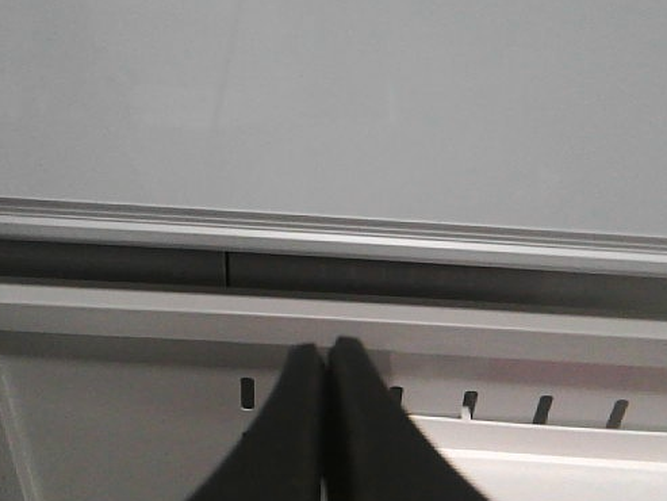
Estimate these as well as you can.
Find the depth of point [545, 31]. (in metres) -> Somewhere near 0.255 m.
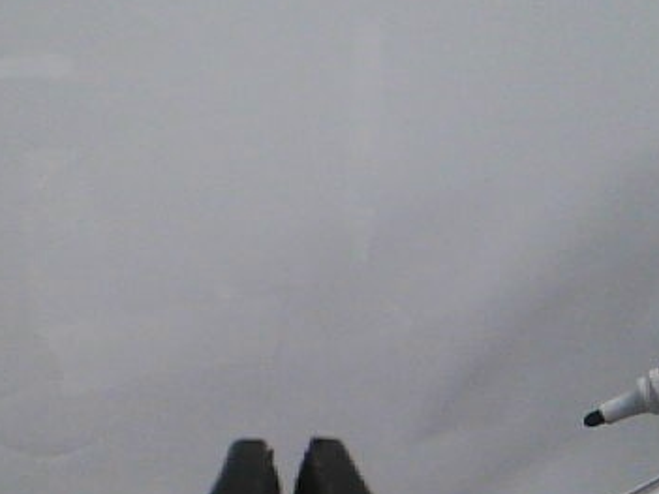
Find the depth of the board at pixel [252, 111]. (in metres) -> Somewhere near 0.247 m.
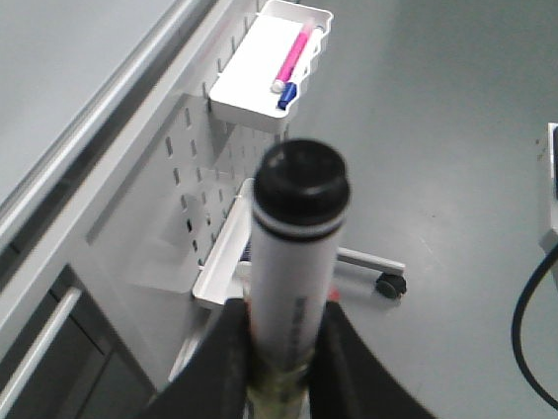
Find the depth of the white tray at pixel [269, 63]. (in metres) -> Somewhere near 0.559 m.
